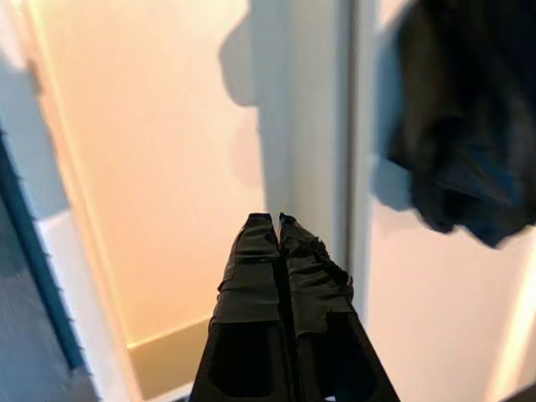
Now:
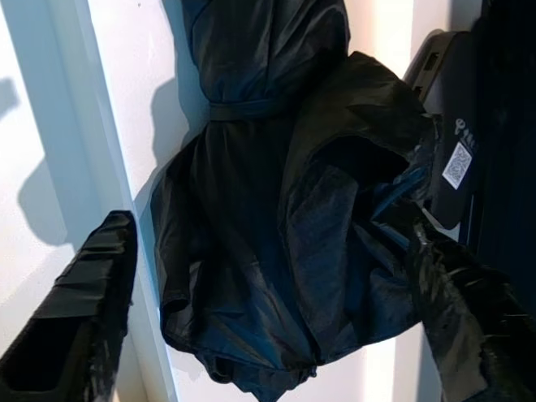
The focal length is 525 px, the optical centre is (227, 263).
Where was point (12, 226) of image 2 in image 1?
[210, 80]
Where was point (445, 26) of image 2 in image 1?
out of view
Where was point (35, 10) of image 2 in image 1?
out of view
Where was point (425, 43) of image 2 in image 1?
out of view
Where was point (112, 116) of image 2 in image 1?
out of view
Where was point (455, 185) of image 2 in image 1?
out of view
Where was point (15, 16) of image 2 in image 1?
out of view
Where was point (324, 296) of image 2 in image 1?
out of view
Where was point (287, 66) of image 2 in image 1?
out of view
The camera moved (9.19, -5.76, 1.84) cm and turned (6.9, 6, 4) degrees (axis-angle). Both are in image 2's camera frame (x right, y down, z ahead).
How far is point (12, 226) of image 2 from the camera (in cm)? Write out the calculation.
Same point in image 1: (210, 80)
Lens distortion: small
With the camera's turn undone = (210, 80) rotated by (-6.9, -6, -4) degrees = (146, 150)
Shift in x = 146 - 12 = 134 px
Pixels from centre = 146 - 227 = -81 px
Depth = (focal length · move right - pixels from centre · move ahead) / shift = (525 · 9.19 - (-81) · 1.84) / 134 = (4824.75 - (-149.04)) / 134 = 4973.79 / 134 = 37.1 cm
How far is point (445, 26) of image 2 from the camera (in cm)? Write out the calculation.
Same point in image 1: out of view, so can't triangulate
Depth ≈ 35.2 cm
